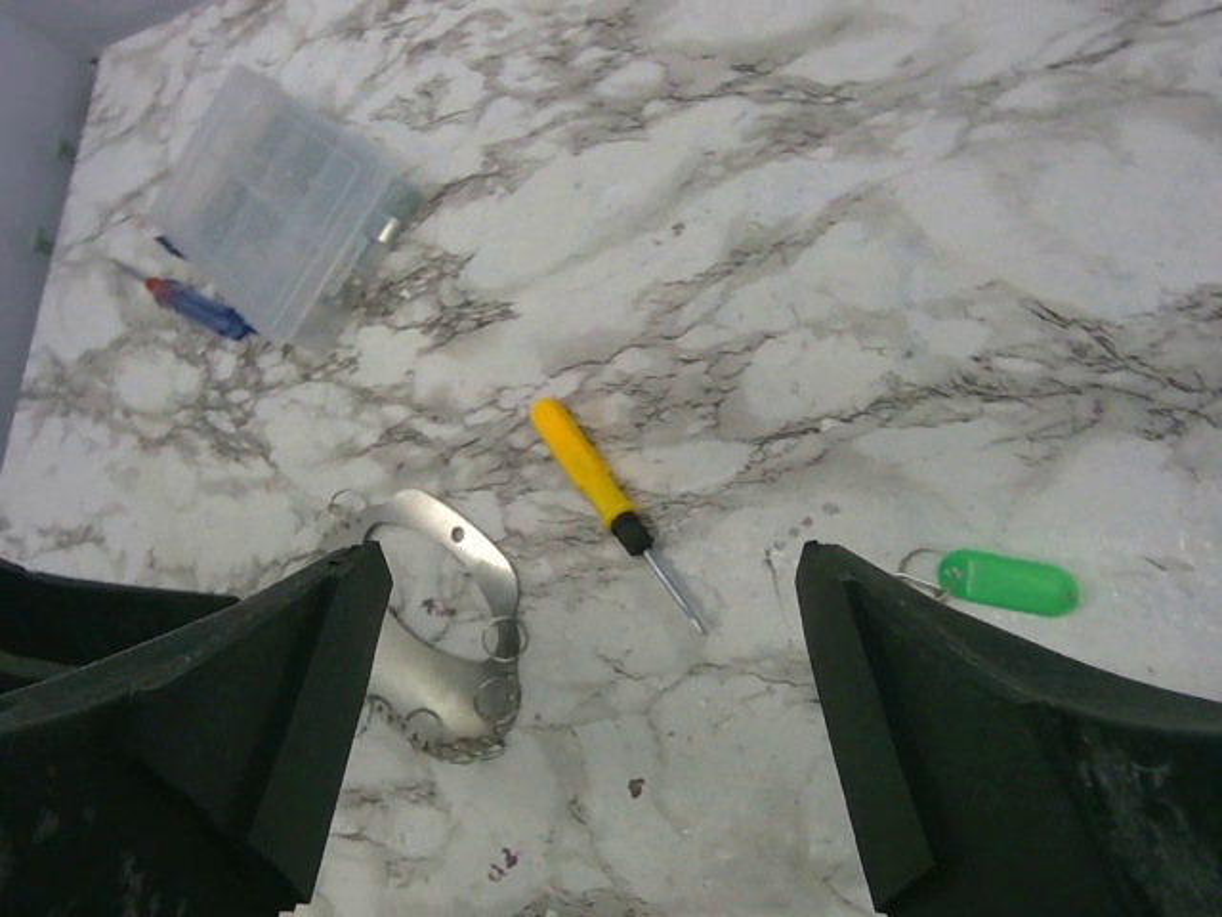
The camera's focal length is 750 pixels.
Sliding a ruler held flat across the picture from its top edge downward, which of the red-and-blue screwdriver @ (x=193, y=308) or the green tag @ (x=1007, y=583) does the ruler reach first?
The red-and-blue screwdriver
If the photo were rotated a quarter turn counterclockwise, would the red-and-blue screwdriver @ (x=193, y=308) end up nearer the bottom or top?
Bottom
Viewed in portrait after an anticlockwise quarter-turn, does the green tag @ (x=1007, y=583) lie toward the bottom or top?
Top
If this photo were turned upside down, which would then appear lower in it: the red-and-blue screwdriver @ (x=193, y=308) or the green tag @ (x=1007, y=583)?
The red-and-blue screwdriver
If you stood facing the lens, would the red-and-blue screwdriver @ (x=193, y=308) be on your right compared to the green tag @ (x=1007, y=583)?
Yes
